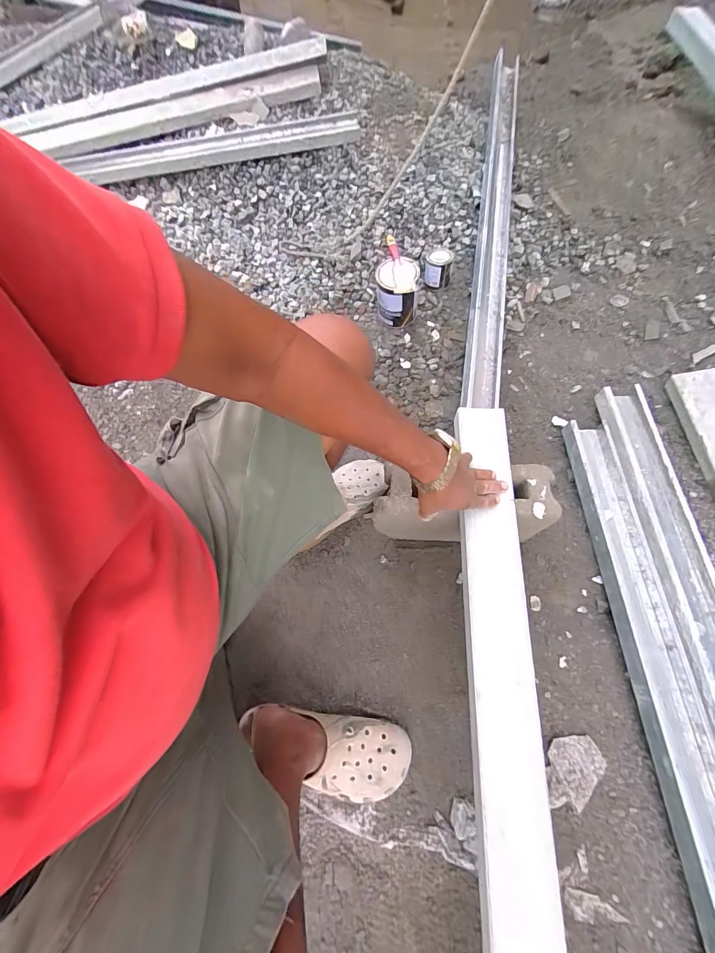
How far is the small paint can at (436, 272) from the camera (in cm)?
98.1
